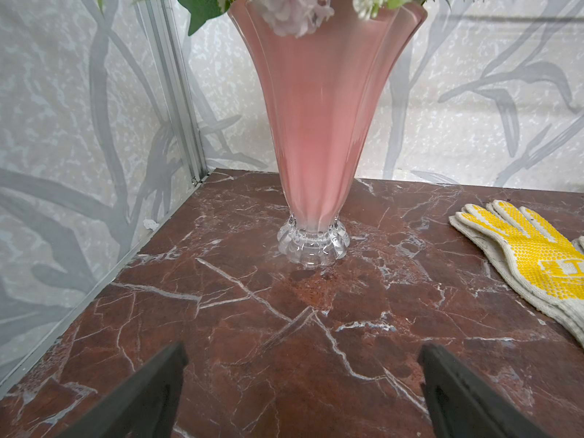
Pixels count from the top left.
Query: Less than 40 centimetres from the camera: is that where pixel (269,278) is?
Options: Yes | No
Result: Yes
Query: Less than 7.8 centimetres from the camera: is that where pixel (391,414) is?
Options: Yes | No
Result: No
Query: Less than 25 centimetres from the camera: is that where pixel (205,47) is?
Options: No | Yes
Result: No
Query: Less than 20 centimetres from the camera: is that where pixel (582,74) is?
Options: No | Yes
Result: No
